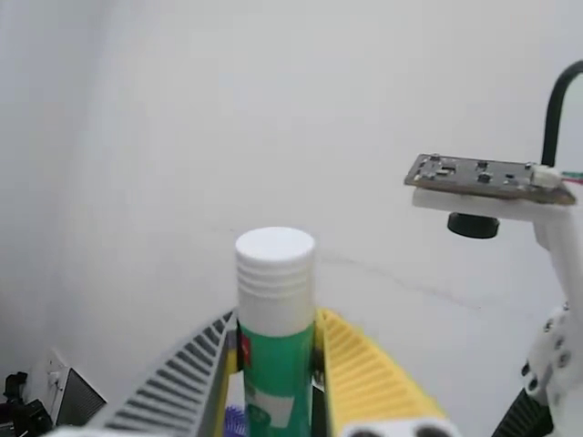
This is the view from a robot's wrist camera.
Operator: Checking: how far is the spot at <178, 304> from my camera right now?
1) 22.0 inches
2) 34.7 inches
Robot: 2)
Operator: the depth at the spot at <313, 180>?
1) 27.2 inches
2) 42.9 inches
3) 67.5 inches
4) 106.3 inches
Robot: 1)
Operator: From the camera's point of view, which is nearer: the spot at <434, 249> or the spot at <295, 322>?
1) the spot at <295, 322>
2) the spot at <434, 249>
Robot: 1)
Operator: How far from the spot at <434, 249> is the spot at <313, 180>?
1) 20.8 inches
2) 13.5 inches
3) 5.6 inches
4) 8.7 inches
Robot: 4)
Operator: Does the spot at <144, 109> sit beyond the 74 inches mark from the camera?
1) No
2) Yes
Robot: 1)
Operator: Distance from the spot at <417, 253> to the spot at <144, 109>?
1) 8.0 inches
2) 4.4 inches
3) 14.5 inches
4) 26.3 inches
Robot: 4)
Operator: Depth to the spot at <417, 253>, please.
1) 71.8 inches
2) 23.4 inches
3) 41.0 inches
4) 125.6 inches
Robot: 2)
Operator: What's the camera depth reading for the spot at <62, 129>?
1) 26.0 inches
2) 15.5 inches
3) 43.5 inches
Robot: 3)
